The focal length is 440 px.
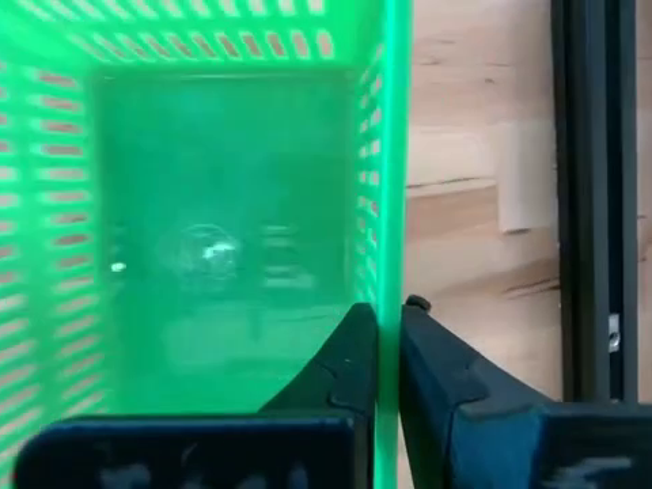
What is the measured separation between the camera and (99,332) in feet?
0.53

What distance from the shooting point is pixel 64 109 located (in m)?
0.15

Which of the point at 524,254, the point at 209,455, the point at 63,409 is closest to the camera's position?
the point at 209,455

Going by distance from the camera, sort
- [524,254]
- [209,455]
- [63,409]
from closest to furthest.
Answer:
1. [209,455]
2. [63,409]
3. [524,254]

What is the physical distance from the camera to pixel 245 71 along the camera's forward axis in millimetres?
157

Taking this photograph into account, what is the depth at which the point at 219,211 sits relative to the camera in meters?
0.16

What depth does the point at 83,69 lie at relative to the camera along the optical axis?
0.495 feet

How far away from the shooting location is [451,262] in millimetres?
162

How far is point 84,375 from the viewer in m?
0.15

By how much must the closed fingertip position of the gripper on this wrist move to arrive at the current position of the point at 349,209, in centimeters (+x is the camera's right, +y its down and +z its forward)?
(-0.6, -3.1, 5.5)

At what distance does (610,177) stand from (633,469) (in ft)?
0.53

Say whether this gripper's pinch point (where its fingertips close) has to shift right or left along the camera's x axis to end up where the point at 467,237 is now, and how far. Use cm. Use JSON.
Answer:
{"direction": "right", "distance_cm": 3.8}

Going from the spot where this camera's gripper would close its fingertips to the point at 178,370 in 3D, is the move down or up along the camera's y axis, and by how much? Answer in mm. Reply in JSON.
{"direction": "down", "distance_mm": 29}

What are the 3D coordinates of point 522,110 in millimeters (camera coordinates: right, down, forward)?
(72, -49, 159)

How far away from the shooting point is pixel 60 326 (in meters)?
0.14

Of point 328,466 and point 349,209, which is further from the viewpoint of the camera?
point 349,209

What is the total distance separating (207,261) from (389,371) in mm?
96

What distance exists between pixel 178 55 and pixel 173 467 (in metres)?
0.15

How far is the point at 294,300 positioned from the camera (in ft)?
0.54

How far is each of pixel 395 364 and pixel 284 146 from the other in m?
0.10

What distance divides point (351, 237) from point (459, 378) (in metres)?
0.10

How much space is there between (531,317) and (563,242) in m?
0.03

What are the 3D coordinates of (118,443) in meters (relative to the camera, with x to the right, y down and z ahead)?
(-0.016, 0.015, 0.034)

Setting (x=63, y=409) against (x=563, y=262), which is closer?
(x=63, y=409)

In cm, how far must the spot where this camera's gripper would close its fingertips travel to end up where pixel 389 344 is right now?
2.2

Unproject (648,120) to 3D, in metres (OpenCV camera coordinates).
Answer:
(0.124, -0.048, 0.163)
